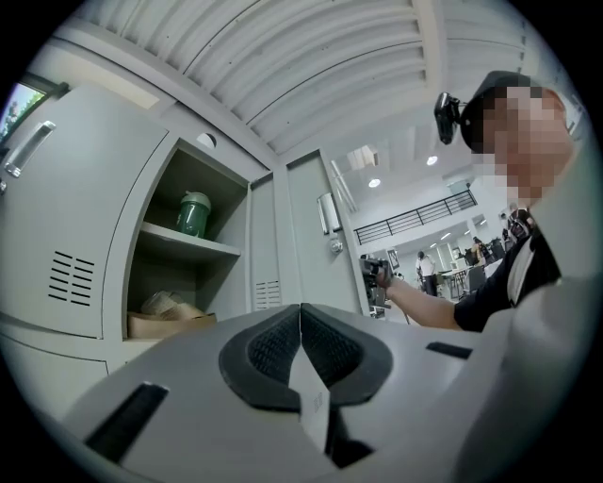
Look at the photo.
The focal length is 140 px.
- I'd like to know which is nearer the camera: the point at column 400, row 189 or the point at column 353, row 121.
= point at column 353, row 121
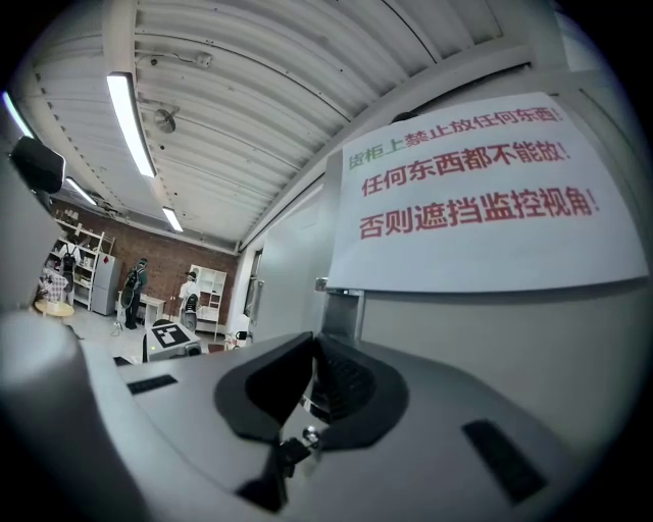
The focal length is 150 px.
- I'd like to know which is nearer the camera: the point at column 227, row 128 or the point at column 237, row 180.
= point at column 227, row 128
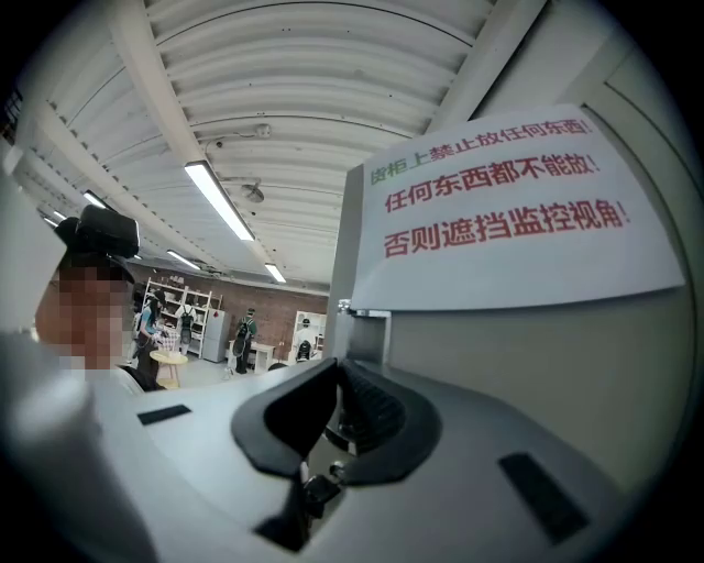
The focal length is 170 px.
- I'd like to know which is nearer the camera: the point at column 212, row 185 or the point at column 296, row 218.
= point at column 212, row 185
